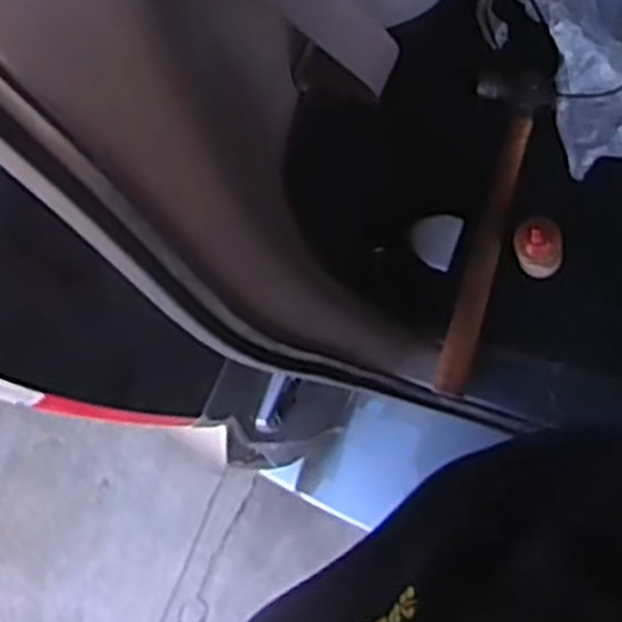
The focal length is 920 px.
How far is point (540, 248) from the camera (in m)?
0.828
